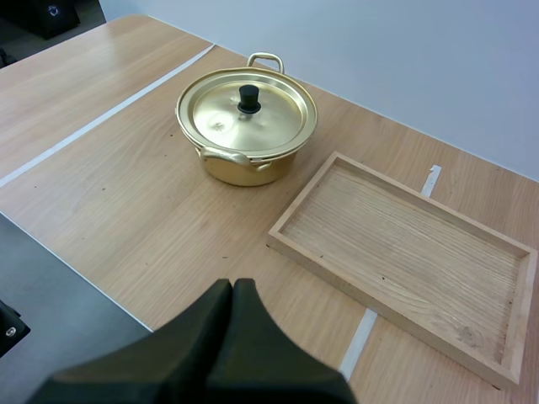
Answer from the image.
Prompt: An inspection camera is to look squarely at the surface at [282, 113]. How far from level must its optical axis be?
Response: 77 degrees.

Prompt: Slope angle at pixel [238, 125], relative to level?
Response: 11 degrees.

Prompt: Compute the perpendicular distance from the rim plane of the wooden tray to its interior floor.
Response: 16 millimeters.

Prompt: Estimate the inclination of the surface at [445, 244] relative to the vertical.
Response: 90 degrees.

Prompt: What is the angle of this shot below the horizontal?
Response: 53 degrees.

